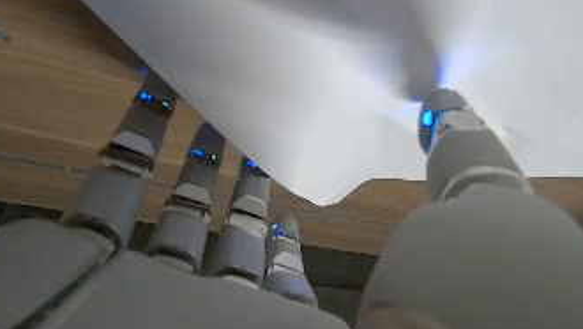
The camera is separated from pixel 382,220 by 41.8 cm.
The picture puts pixel 23,130 at a depth of 26.8 cm.
The straight-line distance between pixel 43,154 and pixel 53,62 is 16.6 cm.
Taking depth into account, pixel 23,130 and pixel 338,232 are 35.6 cm apart.
